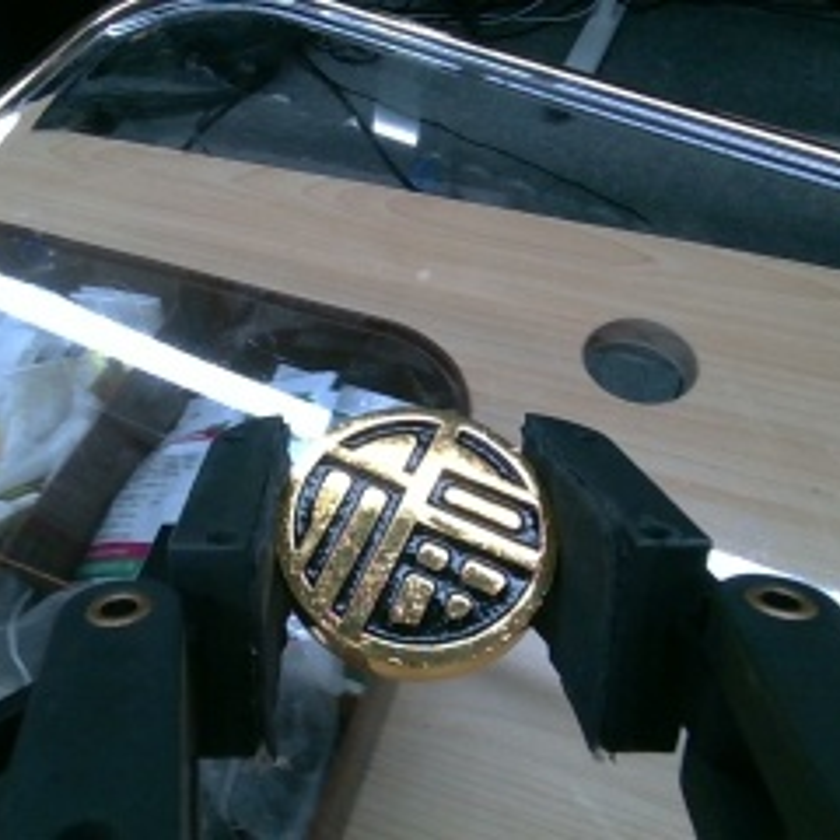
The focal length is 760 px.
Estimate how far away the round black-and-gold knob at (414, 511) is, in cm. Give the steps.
Physical span ≈ 3.2 cm
Edges: (414, 411), (414, 677)
Span in pixels = 677 − 411 = 266 px
Distance from the camera = focal length × physical span / span in pixels = 760 × 3.2 / 266 = 9.1 cm
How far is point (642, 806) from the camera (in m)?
0.236
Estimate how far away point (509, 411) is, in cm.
32.7
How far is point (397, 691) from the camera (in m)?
0.260
